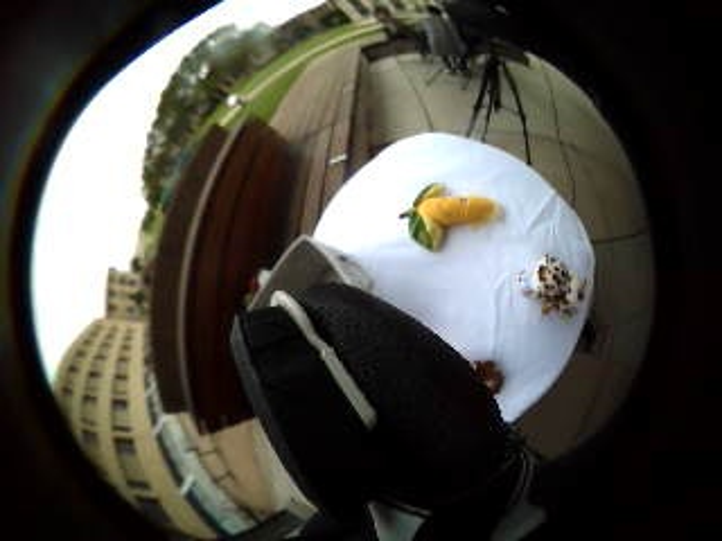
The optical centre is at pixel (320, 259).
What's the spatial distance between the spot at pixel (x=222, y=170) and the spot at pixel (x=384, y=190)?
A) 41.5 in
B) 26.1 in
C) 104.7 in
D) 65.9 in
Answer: A)
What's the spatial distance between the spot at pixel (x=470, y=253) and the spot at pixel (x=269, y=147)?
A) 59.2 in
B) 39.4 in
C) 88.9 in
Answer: A)
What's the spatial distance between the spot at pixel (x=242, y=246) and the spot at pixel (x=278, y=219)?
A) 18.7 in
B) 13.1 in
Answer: B)
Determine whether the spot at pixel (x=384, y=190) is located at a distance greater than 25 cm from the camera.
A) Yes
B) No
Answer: A)
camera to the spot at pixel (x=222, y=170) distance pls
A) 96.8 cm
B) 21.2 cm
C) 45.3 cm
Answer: A)
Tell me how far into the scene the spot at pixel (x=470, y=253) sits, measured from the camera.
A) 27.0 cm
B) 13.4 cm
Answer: A)
